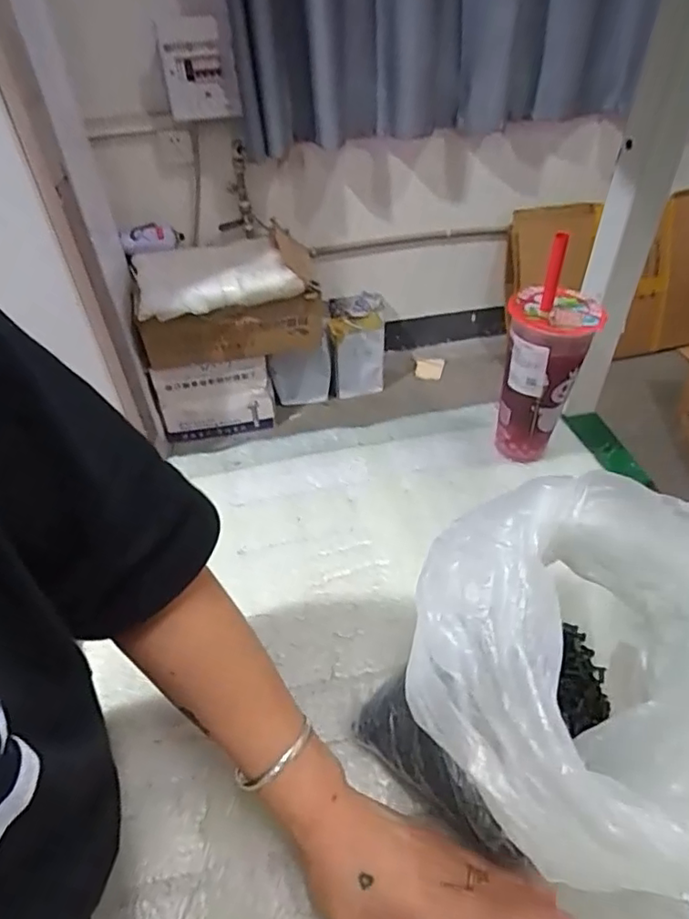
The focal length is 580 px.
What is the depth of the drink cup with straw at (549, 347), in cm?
60.1
